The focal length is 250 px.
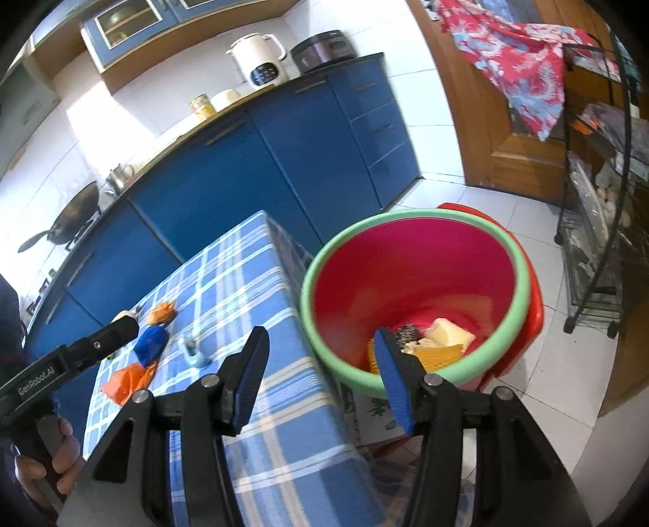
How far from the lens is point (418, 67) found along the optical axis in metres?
0.807

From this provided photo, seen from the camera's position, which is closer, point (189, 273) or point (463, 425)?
point (463, 425)

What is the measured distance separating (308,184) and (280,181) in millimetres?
123

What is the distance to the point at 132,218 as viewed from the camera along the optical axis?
57.8cm

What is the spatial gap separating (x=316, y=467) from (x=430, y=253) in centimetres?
31.1

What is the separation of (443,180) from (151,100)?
1621 mm

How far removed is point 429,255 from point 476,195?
3.282ft

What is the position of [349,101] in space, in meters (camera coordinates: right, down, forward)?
(0.115, -0.722, 0.894)

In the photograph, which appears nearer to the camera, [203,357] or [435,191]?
[203,357]

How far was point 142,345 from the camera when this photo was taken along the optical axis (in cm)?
28.5

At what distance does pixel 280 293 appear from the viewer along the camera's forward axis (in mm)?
284

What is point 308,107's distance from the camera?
2.639 feet

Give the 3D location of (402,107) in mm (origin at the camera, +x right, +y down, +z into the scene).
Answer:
(420, -849, 1062)

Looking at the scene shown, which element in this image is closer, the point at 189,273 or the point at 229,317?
the point at 229,317

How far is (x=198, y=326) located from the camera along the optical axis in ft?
1.028

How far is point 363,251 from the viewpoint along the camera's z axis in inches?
13.68

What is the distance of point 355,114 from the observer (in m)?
0.936
